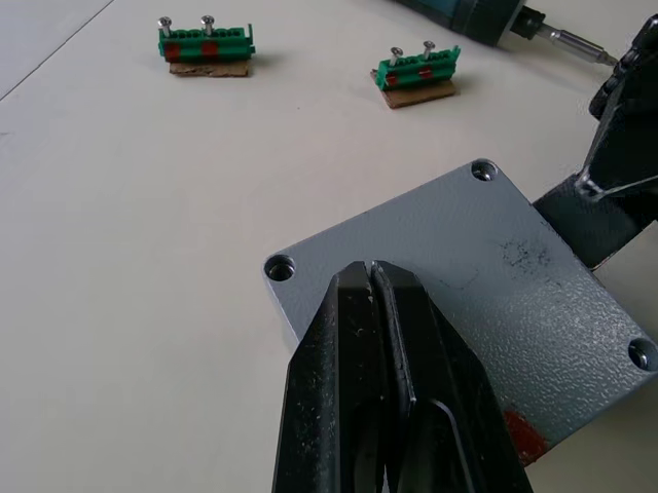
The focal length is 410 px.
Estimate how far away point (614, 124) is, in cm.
11.2
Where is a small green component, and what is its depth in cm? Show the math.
Position in the image: (416, 71)
Opposite edges: (375, 78), (455, 62)
Size in the image = sqrt((455 - 375)^2 + (78 - 62)^2) = 82 px
Physical size ≈ 4.4 cm
Distance from the camera = focal length * physical size / size in the image = 410 * 4.4 / 82 = 22.0 cm
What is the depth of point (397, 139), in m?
0.204
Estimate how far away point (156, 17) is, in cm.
22.7
